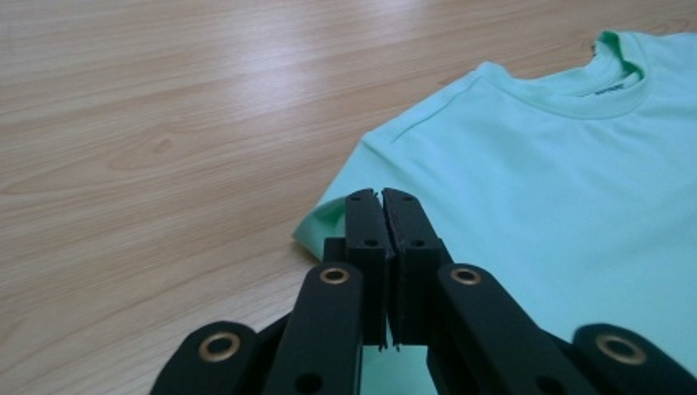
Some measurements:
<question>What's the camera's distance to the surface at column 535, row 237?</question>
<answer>roughly 15.4 centimetres</answer>
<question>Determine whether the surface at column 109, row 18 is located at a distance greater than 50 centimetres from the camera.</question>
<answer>no</answer>
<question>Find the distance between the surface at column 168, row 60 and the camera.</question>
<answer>roughly 20.4 centimetres</answer>
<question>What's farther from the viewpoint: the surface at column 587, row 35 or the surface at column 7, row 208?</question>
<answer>the surface at column 587, row 35</answer>
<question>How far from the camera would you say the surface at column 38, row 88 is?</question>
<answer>roughly 18.1 centimetres</answer>
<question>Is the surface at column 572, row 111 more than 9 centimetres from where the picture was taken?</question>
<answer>yes</answer>
